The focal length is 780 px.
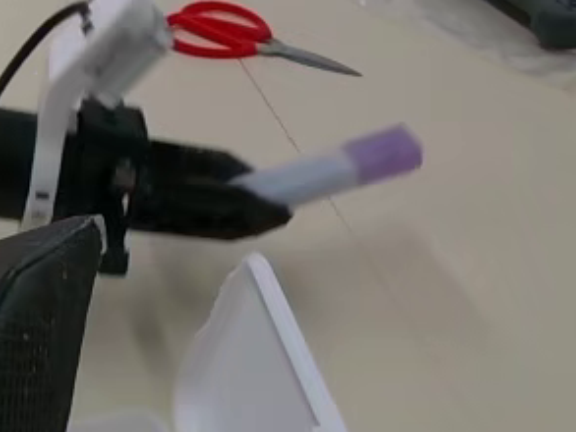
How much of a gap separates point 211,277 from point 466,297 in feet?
0.443

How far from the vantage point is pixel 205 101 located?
0.556 meters

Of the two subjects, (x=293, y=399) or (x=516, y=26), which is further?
(x=516, y=26)

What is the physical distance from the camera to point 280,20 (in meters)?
0.673

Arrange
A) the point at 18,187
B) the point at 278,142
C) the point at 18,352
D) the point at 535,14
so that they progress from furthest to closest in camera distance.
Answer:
the point at 535,14
the point at 278,142
the point at 18,187
the point at 18,352

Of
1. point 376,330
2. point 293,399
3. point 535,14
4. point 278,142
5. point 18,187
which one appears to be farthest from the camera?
point 535,14

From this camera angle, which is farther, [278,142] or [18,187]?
[278,142]

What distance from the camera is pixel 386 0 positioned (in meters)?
0.728

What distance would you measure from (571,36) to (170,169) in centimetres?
45.7

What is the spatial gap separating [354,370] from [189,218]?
0.105m

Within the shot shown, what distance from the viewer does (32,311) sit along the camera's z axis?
3.09 inches

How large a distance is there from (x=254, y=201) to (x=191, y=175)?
3.1 centimetres

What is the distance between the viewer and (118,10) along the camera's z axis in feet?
0.875

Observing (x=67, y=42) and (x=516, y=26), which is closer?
(x=67, y=42)

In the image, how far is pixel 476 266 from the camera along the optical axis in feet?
1.431

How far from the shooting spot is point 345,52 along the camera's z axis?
0.638 metres

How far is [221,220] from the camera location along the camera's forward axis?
0.355 metres

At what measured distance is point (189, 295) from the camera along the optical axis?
1.287 ft

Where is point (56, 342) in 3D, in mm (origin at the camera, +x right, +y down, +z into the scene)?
(-25, 14, 86)

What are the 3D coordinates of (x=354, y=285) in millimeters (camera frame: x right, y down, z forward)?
(35, 36, 413)

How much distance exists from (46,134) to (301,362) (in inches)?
5.31

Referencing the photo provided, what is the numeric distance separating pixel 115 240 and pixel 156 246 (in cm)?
8.1

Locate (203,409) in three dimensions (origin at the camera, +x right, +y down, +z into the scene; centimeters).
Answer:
(-3.2, 7.4, 30.6)
